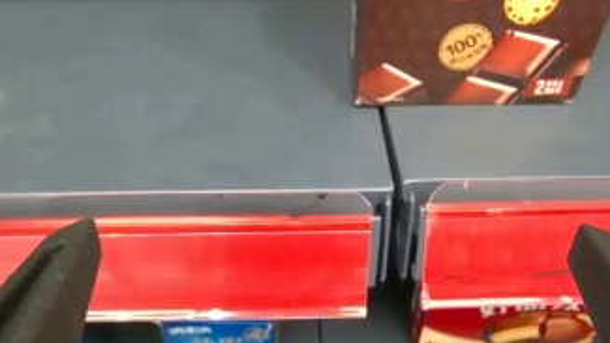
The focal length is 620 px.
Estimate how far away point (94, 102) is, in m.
0.252
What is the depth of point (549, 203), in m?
0.223
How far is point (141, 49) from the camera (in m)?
0.275
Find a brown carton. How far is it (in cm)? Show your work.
Location: (496, 8)
Endpoints: (355, 14), (609, 14)
Apparent size = 609 - 355 = 254 px
Physical size ≈ 9.1 cm
Distance = focal length × physical size / apparent size = 620 × 9.1 / 254 = 22.2 cm
